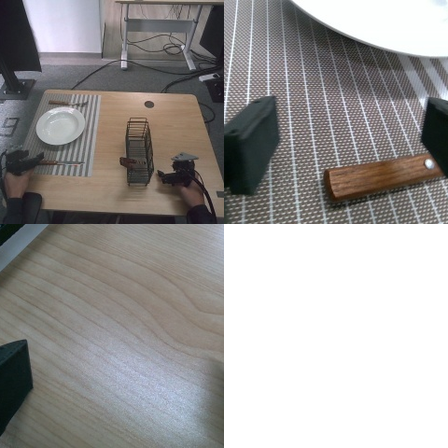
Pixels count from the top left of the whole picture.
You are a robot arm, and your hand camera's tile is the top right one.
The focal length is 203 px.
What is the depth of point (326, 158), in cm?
11.9
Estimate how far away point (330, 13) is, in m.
0.15
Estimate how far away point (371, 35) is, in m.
0.14
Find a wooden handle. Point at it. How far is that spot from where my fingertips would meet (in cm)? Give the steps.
Where the fingertips would meet: at (356, 115), depth ~ 11.2 cm
Wooden handle: at (378, 176), depth ~ 10.6 cm
Ahead = object depth - fingertip depth = 10.6 - 11.2 = -0.6 cm
Right of the fingertips ~ 1.1 cm
Down from the fingertips ~ 3.2 cm
Distance = sqrt(ahead**2 + right**2 + down**2) = sqrt((-0.6)**2 + 1.1**2 + 3.2**2) = 3.4 cm
